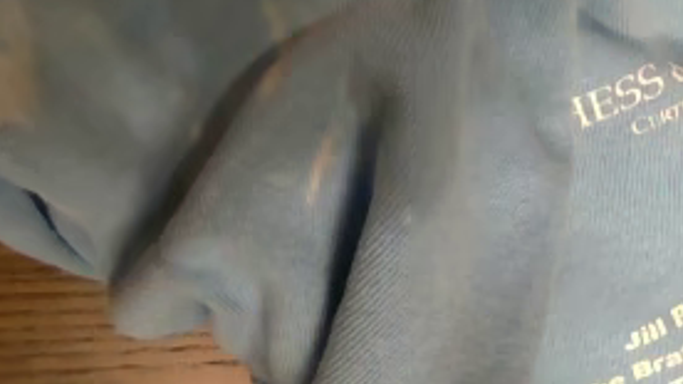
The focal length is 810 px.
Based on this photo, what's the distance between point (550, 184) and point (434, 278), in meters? approx. 0.031 meters
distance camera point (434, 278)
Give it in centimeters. approx. 12.2 centimeters
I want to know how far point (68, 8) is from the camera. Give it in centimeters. approx. 12.7 centimeters
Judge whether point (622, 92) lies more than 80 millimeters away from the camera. yes
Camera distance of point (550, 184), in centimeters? approx. 13.9 centimeters
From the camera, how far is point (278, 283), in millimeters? approx. 125 millimeters
